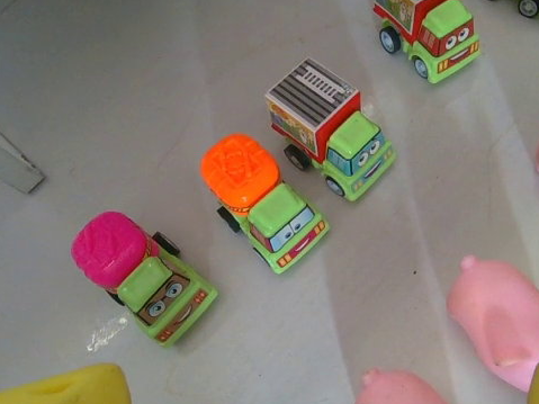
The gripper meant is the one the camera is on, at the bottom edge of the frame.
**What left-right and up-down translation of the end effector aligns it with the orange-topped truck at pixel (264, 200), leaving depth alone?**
0.022 meters to the left, then 0.008 meters up

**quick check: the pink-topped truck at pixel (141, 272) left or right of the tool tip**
Left

